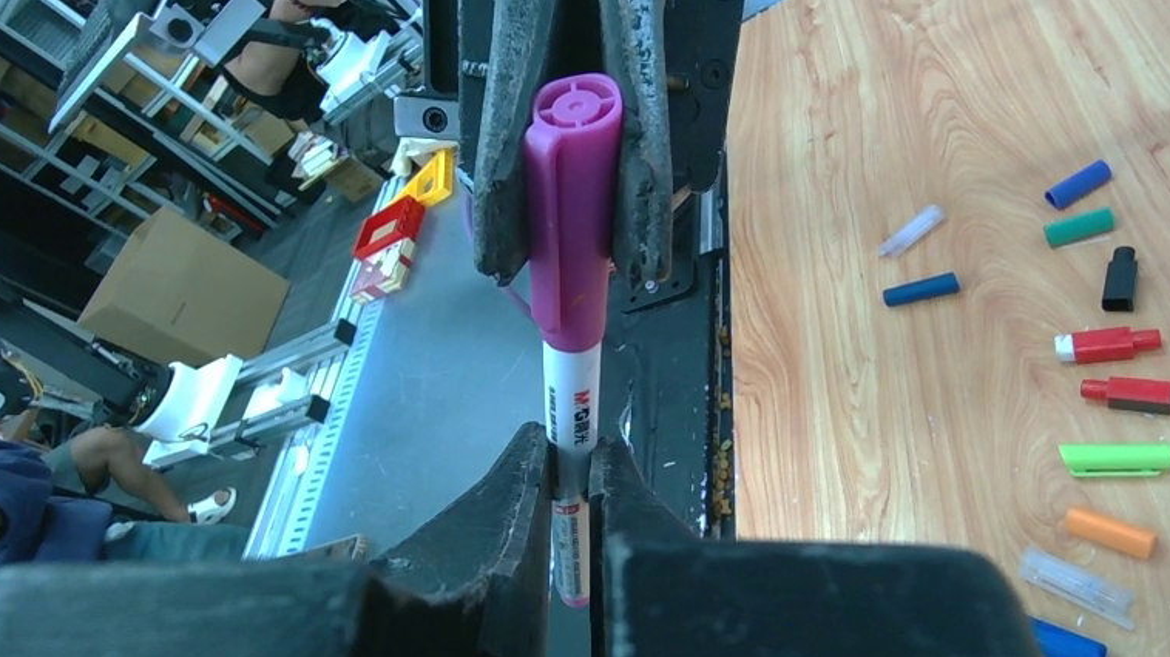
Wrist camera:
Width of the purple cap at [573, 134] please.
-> 0.012 m.
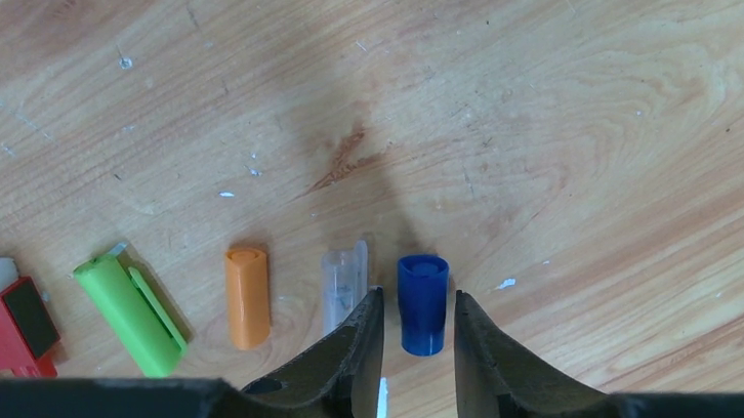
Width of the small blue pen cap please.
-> 0.015 m.
